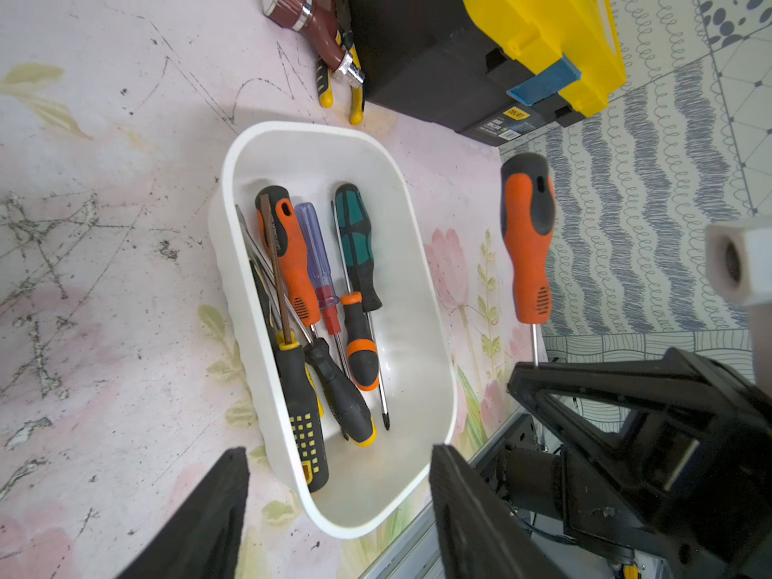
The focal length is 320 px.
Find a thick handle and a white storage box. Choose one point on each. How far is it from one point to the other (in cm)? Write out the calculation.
Thick handle: at (343, 396), depth ~ 24.7 cm
White storage box: at (302, 158), depth ~ 25.6 cm
Difference across the image ~ 17.6 cm
Depth difference = 25.6 - 24.7 = 0.9 cm
Total distance = sqrt(difference across the image**2 + depth difference**2) = sqrt(17.6**2 + 0.9**2) = 17.6 cm
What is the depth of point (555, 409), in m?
0.182
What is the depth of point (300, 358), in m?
0.225
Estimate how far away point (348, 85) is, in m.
0.352
